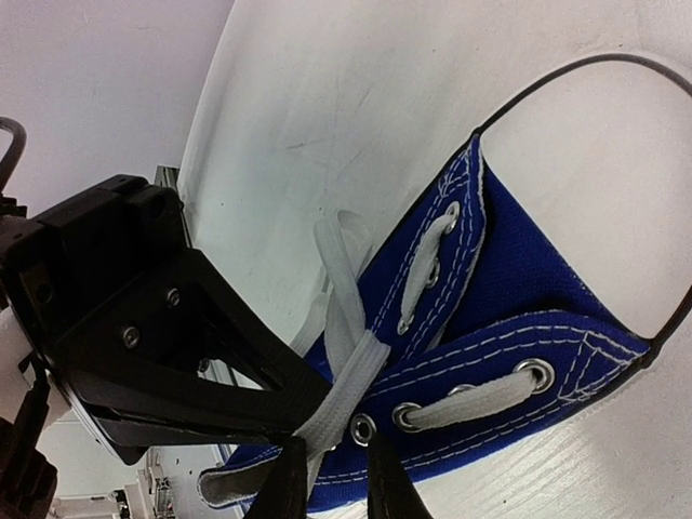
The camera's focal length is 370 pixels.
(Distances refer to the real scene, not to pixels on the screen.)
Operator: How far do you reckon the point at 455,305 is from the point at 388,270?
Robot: Looks like 0.038 metres.
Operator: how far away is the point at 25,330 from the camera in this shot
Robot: Depth: 0.090 metres.
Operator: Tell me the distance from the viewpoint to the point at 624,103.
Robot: Depth: 0.057 metres.
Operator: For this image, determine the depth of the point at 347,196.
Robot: That's 0.200 metres.
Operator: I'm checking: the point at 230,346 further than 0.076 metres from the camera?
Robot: yep
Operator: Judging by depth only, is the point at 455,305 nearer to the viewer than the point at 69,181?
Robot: yep
